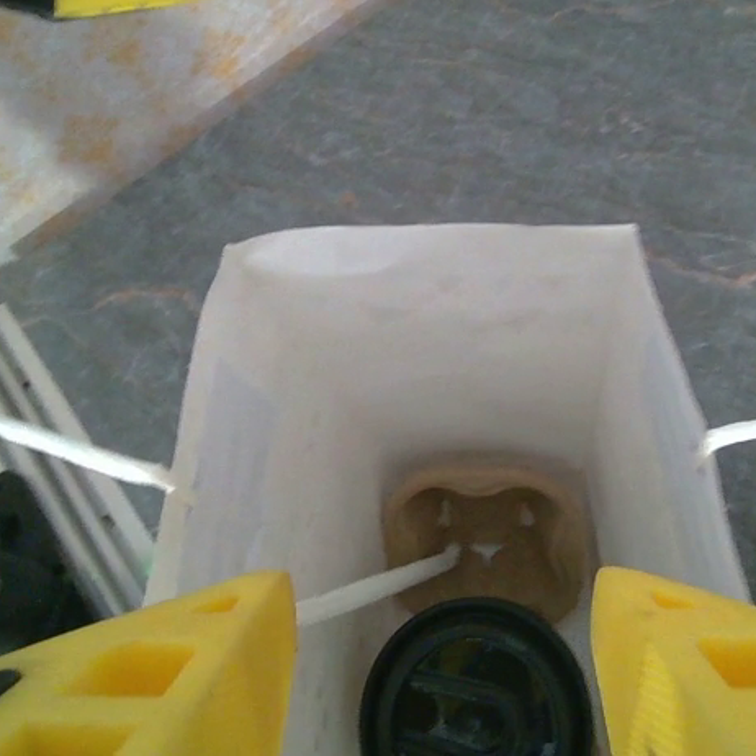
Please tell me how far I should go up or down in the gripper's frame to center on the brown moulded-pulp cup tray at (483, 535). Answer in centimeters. 19.1 down
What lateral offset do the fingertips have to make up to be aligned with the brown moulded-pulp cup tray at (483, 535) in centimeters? 2.5 to the right
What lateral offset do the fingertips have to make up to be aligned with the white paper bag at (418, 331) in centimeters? 0.8 to the left
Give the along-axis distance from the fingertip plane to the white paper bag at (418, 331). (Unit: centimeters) 13.2
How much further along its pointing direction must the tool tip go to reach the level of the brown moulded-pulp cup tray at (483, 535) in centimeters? 23.0
